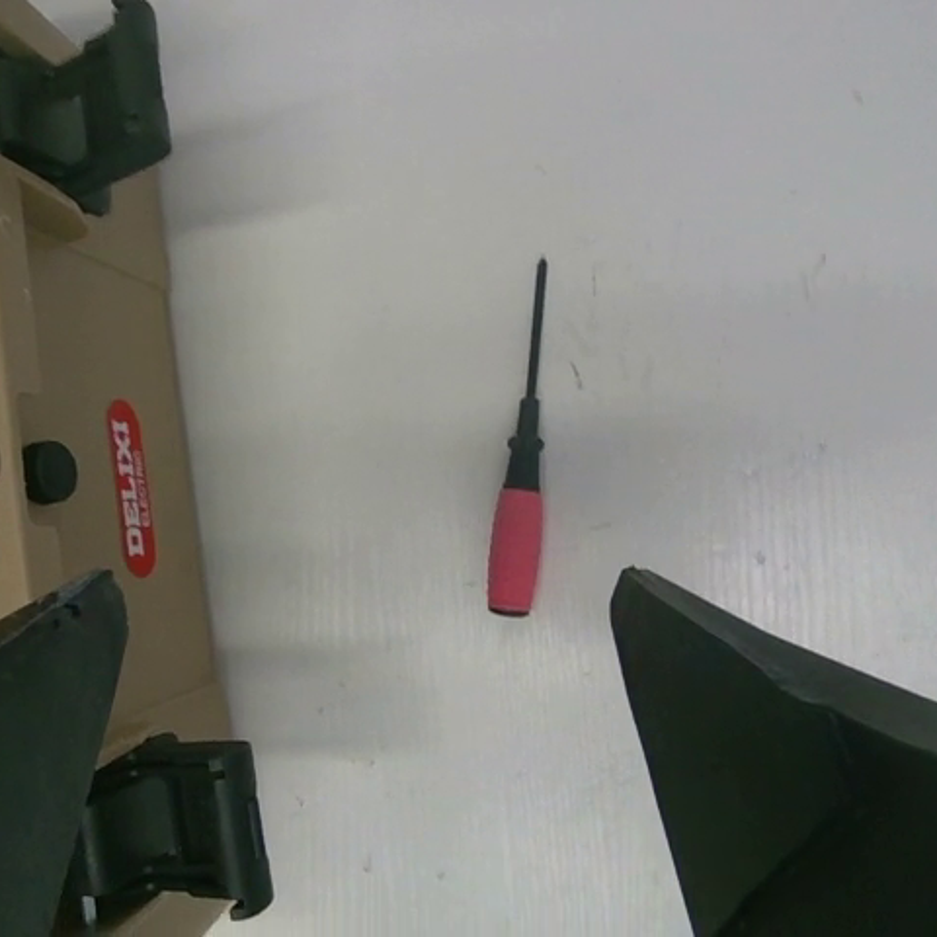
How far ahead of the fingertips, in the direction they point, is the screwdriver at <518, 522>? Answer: Roughly 5.4 inches.
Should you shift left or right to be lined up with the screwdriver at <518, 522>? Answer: Right.
